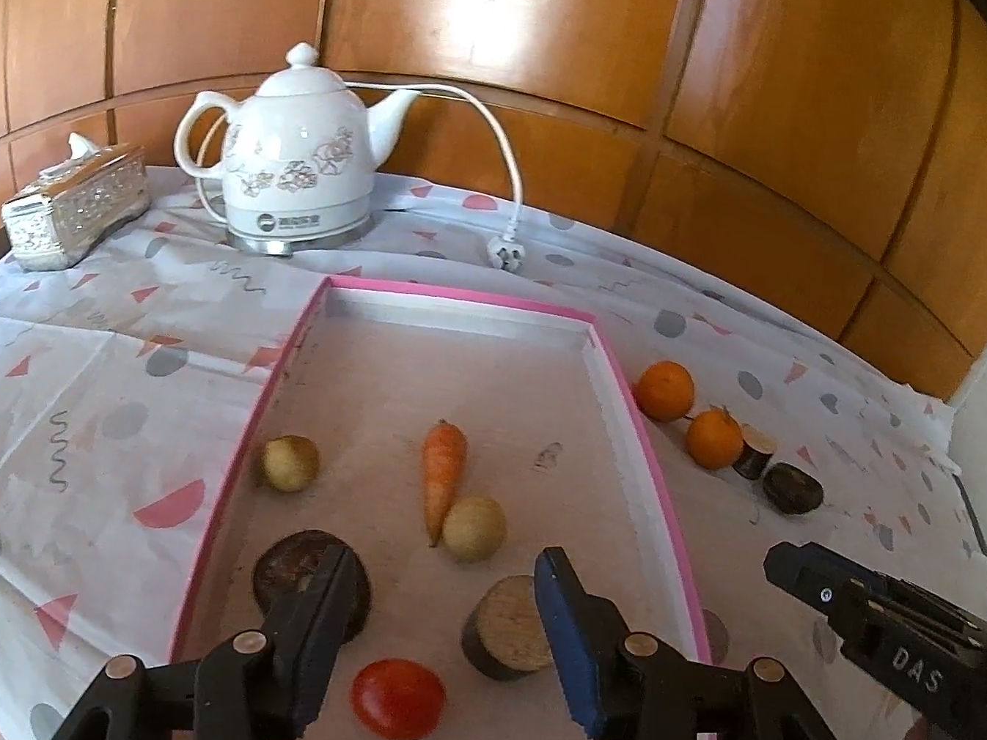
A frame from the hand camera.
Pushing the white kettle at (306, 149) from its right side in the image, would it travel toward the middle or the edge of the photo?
the edge
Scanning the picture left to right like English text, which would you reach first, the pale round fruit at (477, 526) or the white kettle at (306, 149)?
the white kettle
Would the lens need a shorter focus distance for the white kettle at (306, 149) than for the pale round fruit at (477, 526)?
no
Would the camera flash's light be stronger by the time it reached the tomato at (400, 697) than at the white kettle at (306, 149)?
yes
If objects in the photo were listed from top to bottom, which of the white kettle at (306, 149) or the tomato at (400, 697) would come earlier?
the white kettle
